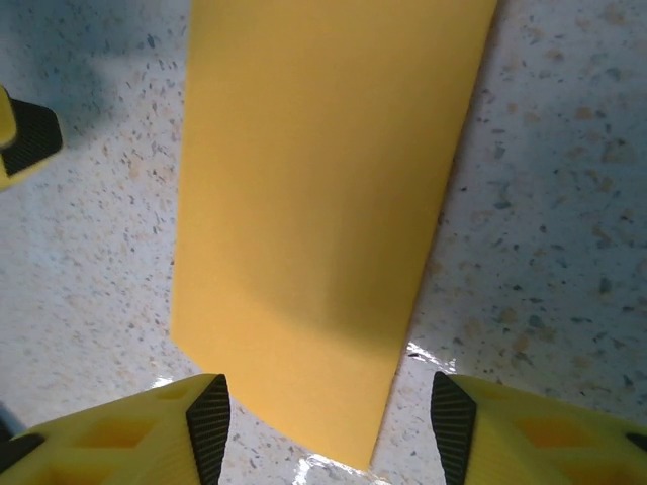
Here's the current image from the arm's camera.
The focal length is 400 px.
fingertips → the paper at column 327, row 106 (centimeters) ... 7
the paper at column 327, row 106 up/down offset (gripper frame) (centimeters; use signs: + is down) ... -6
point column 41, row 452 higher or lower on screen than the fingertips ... lower
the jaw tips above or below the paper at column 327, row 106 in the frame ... below
